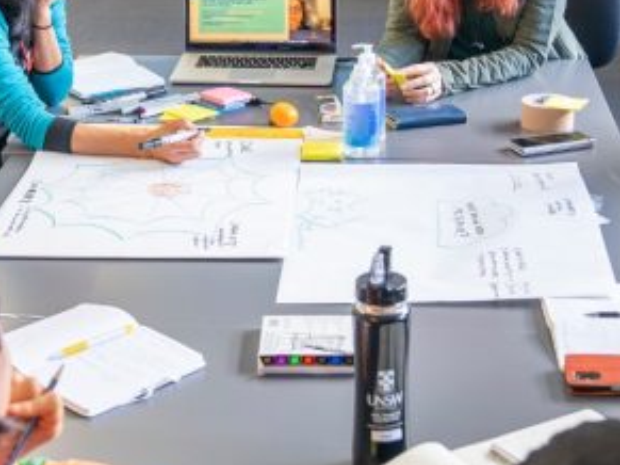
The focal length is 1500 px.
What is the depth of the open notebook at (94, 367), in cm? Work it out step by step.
Opposite edges: (7, 334), (205, 363)
True size: about 24.9 cm
Apparent size = sqrt((205 - 7)^2 + (363 - 334)^2) = 200 px
Depth = focal length * true size / apparent size = 1500 * 24.9 / 200 = 186.8 cm
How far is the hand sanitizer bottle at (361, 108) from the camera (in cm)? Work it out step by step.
Opposite edges: (364, 43), (364, 158)
True size: about 19.8 cm
Apparent size = 158 - 43 = 115 px
Depth = focal length * true size / apparent size = 1500 * 19.8 / 115 = 258.3 cm
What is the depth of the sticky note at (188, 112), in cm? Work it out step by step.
Opposite edges: (161, 110), (216, 116)
True size: about 10.3 cm
Apparent size = sqrt((216 - 161)^2 + (116 - 110)^2) = 55 px
Depth = focal length * true size / apparent size = 1500 * 10.3 / 55 = 280.9 cm
